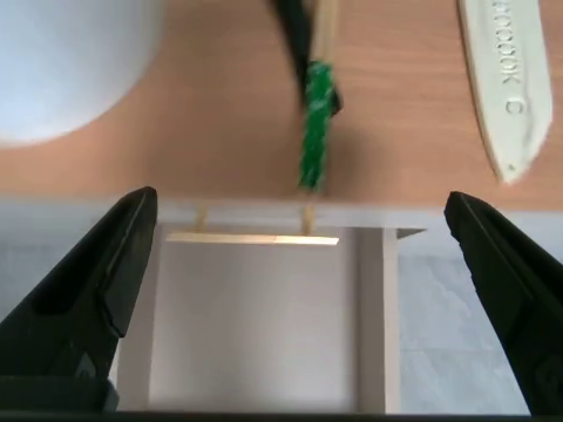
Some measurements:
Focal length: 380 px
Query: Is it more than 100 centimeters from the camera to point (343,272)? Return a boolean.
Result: false
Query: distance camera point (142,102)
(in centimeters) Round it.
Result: 22 centimeters, roughly.
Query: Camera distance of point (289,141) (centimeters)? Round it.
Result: The depth is 22 centimeters.
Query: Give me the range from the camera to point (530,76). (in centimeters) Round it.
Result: 23 centimeters or so.
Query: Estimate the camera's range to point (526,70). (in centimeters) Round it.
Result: It's 23 centimeters away.
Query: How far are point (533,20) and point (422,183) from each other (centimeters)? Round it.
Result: 13 centimeters or so.
